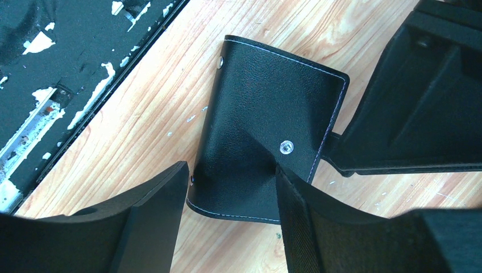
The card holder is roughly 73 millimeters across.
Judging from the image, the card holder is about 103 millimeters long.
